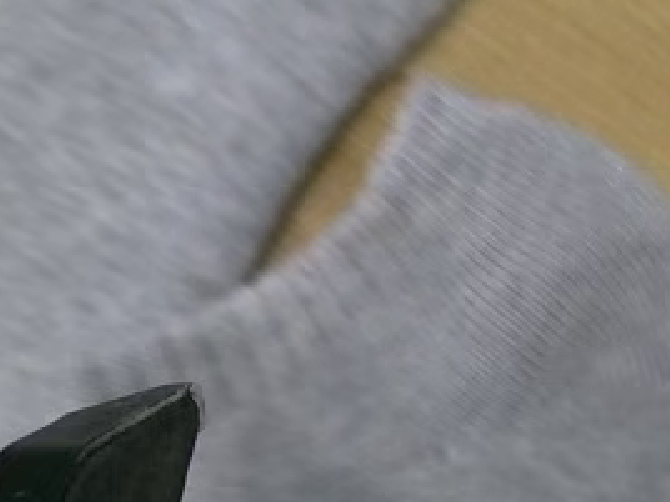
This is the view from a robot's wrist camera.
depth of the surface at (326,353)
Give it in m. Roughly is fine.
0.14 metres
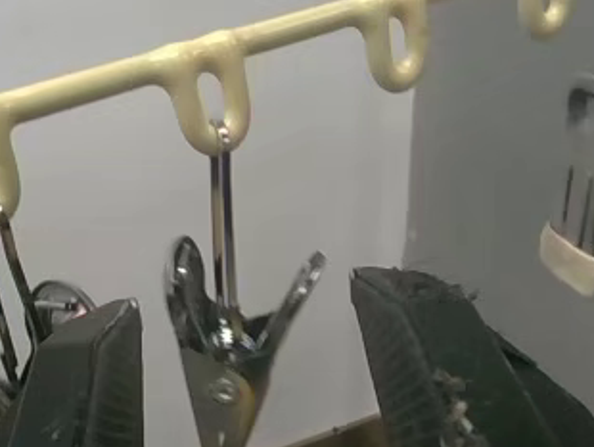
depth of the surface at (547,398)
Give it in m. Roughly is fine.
0.07 metres
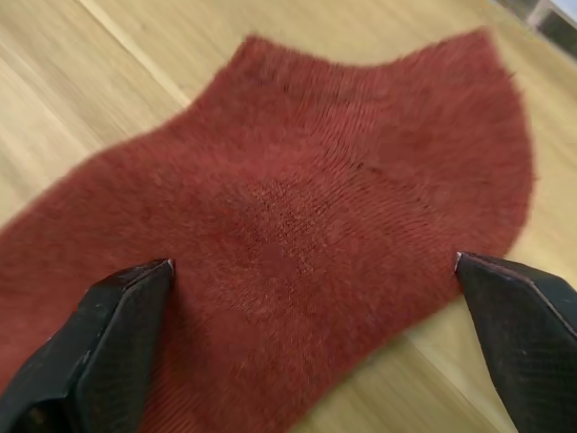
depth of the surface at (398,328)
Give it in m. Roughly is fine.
0.10 metres
